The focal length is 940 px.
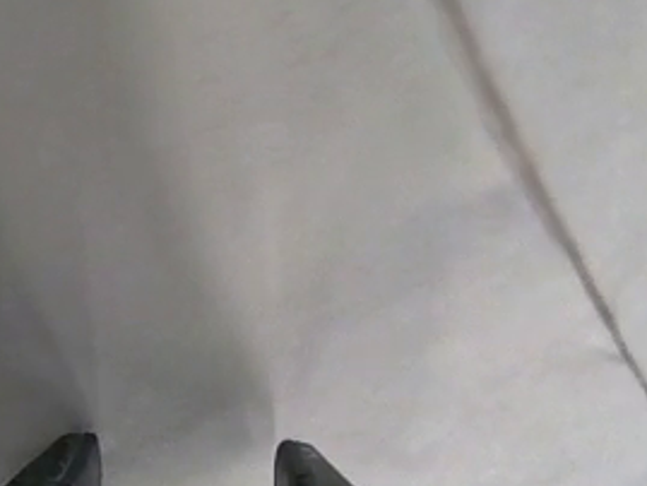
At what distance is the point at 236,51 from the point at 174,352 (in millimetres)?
48

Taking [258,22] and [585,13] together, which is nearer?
[258,22]

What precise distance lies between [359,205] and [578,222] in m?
0.043

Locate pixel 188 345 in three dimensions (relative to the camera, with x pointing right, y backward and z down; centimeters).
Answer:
(-2.2, -14.9, 1.6)

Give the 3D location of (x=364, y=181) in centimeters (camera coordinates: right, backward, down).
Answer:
(0.6, -15.1, -0.9)

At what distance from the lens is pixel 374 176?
0.497 ft

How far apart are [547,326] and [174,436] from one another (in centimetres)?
7.2

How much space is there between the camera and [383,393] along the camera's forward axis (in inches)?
6.68

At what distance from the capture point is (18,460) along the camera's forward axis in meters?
0.144

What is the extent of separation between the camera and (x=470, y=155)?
0.517ft

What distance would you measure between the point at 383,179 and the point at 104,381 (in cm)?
5.5

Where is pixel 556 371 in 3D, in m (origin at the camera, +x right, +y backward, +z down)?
(0.044, -0.184, 0.025)

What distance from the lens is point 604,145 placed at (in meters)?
0.168

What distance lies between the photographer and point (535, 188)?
0.542 ft

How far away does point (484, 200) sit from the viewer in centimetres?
16.2

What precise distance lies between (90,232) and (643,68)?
0.310 ft

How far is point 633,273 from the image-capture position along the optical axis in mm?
182

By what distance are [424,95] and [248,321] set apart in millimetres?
44

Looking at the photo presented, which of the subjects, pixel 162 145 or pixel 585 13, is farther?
pixel 585 13

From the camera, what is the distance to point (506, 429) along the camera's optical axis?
0.608 ft
